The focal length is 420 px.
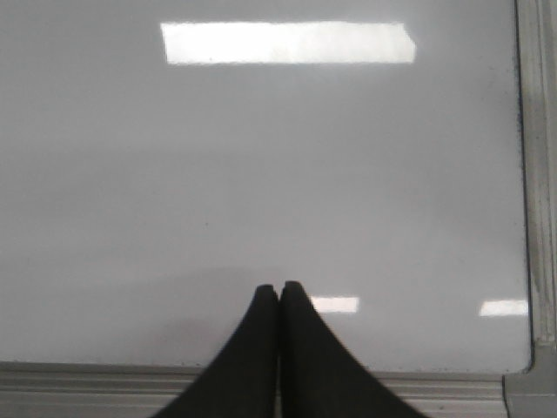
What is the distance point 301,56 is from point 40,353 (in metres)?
0.140

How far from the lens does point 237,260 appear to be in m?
0.157

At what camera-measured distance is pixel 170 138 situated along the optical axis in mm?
160

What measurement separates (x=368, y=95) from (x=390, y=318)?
8.3cm

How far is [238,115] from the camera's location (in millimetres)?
160

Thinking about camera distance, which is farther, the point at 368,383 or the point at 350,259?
the point at 350,259

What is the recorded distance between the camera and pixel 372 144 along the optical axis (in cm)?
16.2

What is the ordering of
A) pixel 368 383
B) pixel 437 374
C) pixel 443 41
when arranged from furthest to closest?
pixel 443 41, pixel 437 374, pixel 368 383

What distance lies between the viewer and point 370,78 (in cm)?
16.4

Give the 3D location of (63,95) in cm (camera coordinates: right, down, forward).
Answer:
(-8.0, -3.8, 15.7)

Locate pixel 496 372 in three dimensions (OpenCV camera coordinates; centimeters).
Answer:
(7.4, 5.9, 14.8)

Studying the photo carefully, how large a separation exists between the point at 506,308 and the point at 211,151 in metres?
0.122

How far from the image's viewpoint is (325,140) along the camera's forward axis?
16.1 centimetres

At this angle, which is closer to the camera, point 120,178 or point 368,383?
point 368,383

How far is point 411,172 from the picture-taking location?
0.531 feet

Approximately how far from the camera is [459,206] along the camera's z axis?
0.162 meters

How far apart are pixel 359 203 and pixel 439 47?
0.068 m

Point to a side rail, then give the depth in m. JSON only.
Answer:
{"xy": [540, 174], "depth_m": 0.165}
